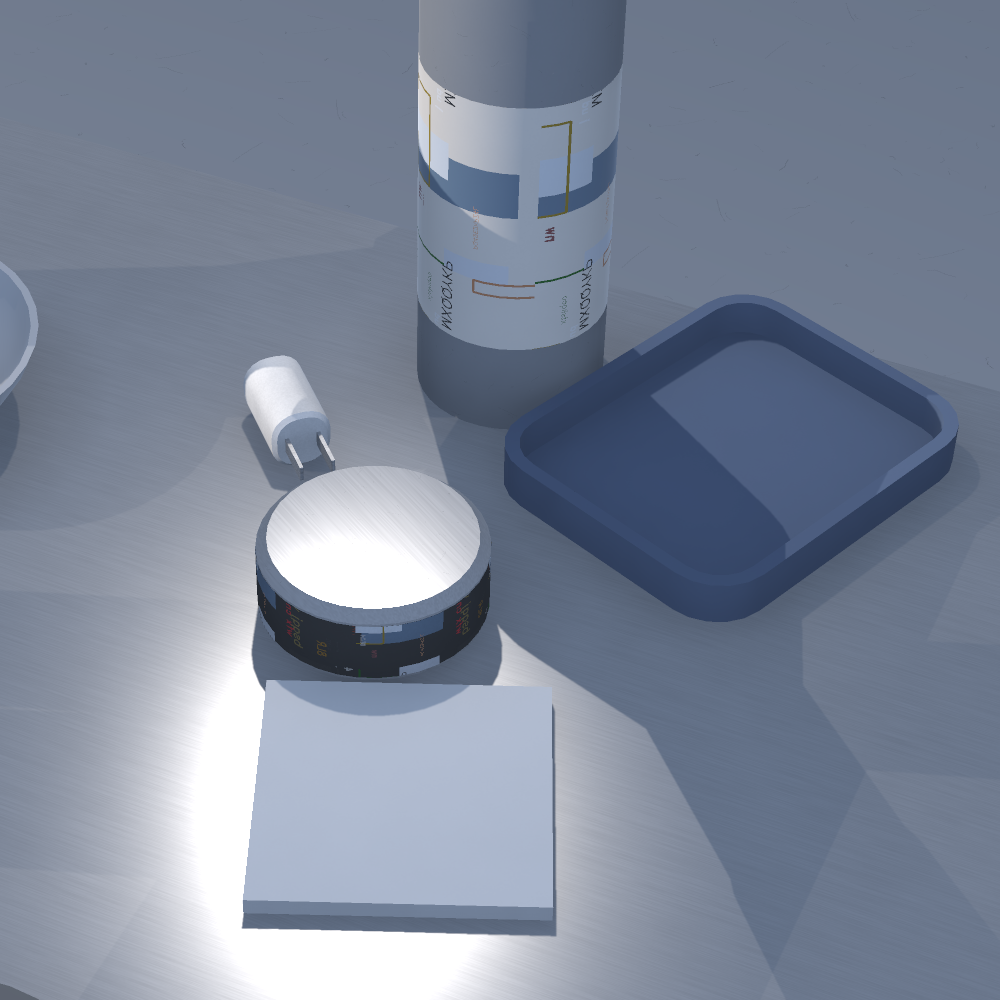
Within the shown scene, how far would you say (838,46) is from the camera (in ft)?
8.686

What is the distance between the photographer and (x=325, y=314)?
1099 mm

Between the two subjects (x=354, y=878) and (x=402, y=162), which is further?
(x=402, y=162)

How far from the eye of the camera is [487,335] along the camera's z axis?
1016mm

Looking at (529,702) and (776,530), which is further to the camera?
(776,530)

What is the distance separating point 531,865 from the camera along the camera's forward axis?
34.05 inches

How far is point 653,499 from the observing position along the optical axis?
1.010m

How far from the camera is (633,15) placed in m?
2.683

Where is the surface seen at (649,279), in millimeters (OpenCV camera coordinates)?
(133, -197, 2340)

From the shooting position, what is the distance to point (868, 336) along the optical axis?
2.285m

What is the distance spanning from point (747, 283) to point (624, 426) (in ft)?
4.322

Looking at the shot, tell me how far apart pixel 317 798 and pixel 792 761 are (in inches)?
6.53

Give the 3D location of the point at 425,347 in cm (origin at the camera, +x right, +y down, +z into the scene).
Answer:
(-3.0, -6.1, 104.6)

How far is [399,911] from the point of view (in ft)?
2.801

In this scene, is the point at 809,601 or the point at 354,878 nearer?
the point at 354,878

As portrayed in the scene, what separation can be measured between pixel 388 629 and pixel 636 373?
0.641 feet

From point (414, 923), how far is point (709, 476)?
249 millimetres
